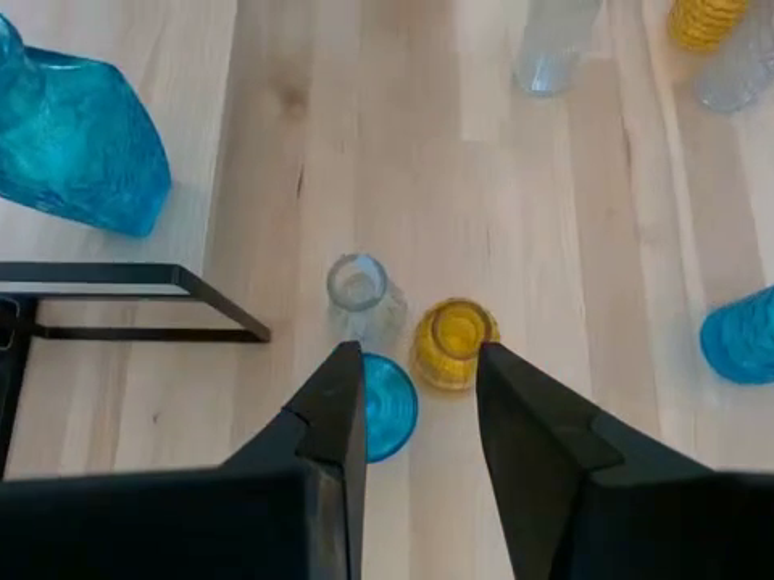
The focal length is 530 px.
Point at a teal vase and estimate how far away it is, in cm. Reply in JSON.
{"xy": [50, 137], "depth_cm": 22.1}
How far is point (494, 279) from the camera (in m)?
0.436
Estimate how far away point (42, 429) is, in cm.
43.7
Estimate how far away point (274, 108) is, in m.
0.501
